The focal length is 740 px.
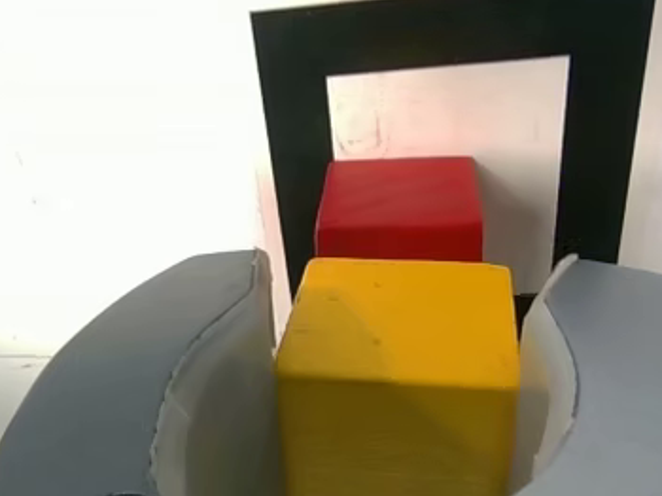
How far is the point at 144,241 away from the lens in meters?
0.232

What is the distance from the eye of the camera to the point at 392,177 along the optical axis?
0.659 feet

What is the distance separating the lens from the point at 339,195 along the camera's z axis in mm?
195

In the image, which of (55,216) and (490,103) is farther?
(55,216)

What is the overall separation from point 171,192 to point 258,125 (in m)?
0.035

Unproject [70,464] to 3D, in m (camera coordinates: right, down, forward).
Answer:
(-0.028, 0.023, 0.076)

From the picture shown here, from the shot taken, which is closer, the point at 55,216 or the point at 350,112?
the point at 350,112

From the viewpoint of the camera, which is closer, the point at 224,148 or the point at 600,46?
the point at 600,46

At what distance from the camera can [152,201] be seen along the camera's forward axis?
0.225 m

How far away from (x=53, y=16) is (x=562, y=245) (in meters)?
0.155

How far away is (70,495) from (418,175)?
0.145 metres

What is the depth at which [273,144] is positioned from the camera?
212mm

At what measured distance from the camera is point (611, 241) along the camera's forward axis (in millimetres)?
218

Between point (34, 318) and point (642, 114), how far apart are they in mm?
199

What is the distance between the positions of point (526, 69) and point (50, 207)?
0.476ft

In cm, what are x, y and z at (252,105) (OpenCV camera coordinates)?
(-2.2, -3.9, 20.7)

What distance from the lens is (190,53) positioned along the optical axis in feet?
0.662

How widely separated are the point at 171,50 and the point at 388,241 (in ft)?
0.262

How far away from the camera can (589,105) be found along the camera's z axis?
199mm

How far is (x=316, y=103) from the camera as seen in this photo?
0.205 m

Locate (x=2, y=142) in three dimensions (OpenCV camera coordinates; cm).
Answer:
(-9.9, -3.2, 22.0)
